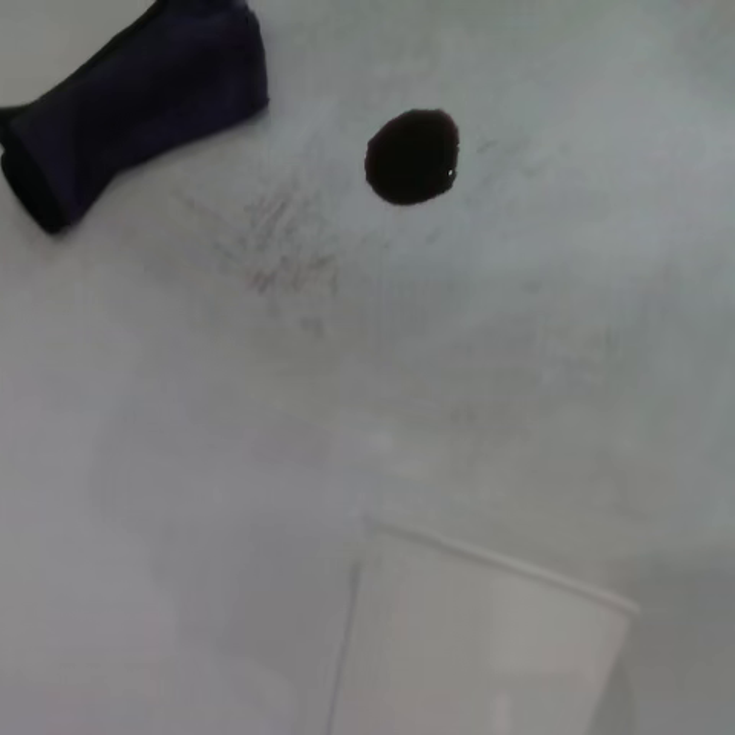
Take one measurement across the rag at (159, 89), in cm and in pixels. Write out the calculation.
Physical span ≈ 12.2 cm
Endpoints: (3, 172), (261, 35)
Span in the image = sqrt((261 - 3)^2 + (172 - 35)^2) = 292 px
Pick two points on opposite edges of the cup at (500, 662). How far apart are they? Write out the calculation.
Physical span ≈ 7.3 cm
Endpoints: (346, 627), (606, 686)
Span in the image = sqrt((606 - 346)^2 + (686 - 627)^2) = 267 px
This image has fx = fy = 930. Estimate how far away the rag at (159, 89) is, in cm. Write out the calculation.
Depth = focal length * physical span / span in the image = 930 * 12.2 / 292 = 38.9 cm
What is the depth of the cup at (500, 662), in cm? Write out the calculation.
Depth = focal length * physical span / span in the image = 930 * 7.3 / 267 = 25.4 cm
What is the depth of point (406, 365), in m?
0.311
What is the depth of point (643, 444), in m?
0.272
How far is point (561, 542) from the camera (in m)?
0.271
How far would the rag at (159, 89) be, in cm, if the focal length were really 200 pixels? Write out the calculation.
Depth = focal length * physical span / span in the image = 200 * 12.2 / 292 = 8.4 cm
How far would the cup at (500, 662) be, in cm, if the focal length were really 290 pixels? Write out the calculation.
Depth = focal length * physical span / span in the image = 290 * 7.3 / 267 = 7.9 cm
